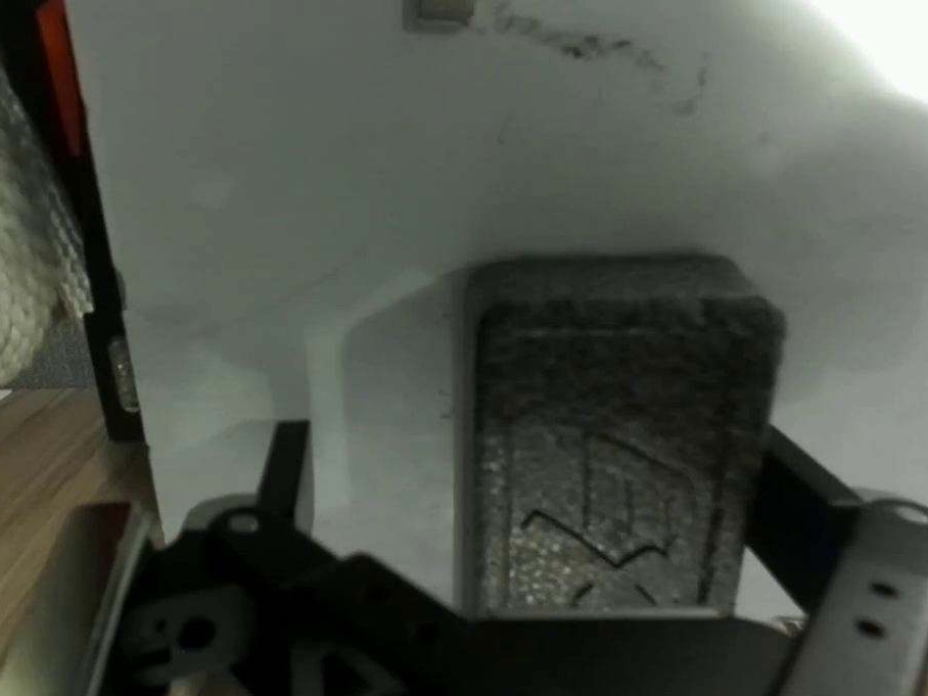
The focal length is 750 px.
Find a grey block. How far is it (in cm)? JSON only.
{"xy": [623, 345], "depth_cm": 12.3}
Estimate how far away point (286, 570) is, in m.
0.099
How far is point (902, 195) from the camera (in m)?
0.138
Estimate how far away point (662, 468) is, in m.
0.131
